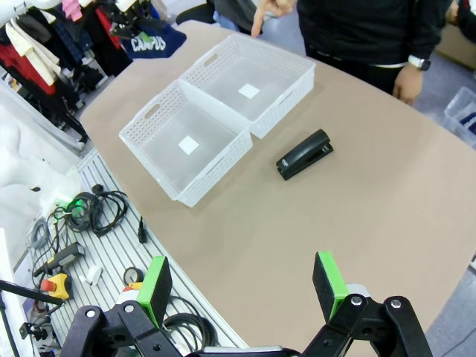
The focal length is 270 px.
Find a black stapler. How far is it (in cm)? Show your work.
Location: (314, 148)
Edges: (277, 171), (328, 138)
Size in the image = sqrt((328 - 277)^2 + (171 - 138)^2) = 61 px
Physical size ≈ 11.6 cm
Depth = focal length * physical size / size in the image = 270 * 11.6 / 61 = 51.3 cm
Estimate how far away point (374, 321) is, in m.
0.08
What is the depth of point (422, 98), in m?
1.47
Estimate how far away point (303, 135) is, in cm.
56.3
